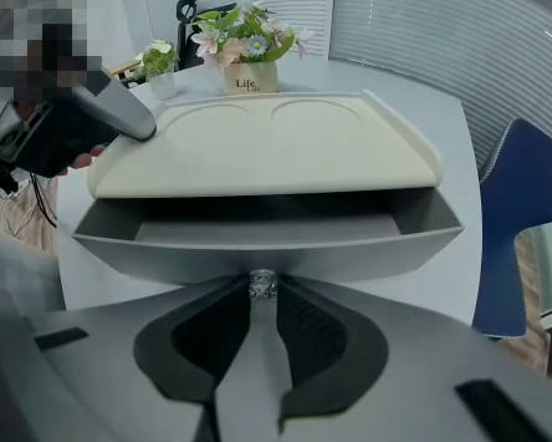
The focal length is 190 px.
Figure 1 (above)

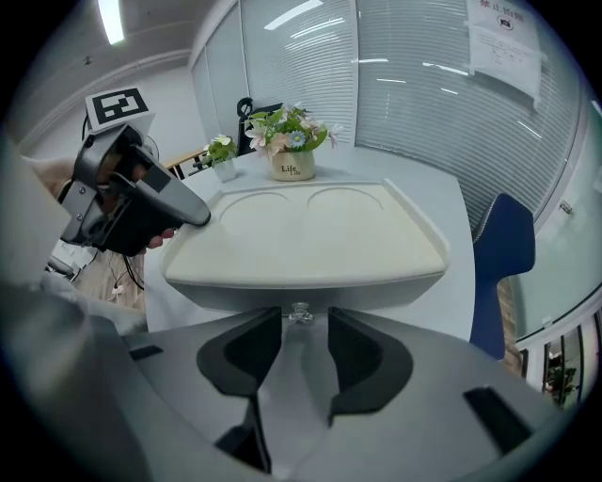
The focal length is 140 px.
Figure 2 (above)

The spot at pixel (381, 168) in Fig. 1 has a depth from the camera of one hundred five millimetres.
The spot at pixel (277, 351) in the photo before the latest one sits one hundred ten millimetres from the camera.
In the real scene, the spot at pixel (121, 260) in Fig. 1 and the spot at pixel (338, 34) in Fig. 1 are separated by nine hundred eighty-eight millimetres, point to point.
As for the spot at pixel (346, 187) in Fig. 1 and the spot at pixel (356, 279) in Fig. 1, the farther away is the spot at pixel (356, 279) in Fig. 1.
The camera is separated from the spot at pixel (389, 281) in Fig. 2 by eighty-four millimetres.
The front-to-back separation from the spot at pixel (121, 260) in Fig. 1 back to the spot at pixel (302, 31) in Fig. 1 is one hundred twenty-one millimetres.
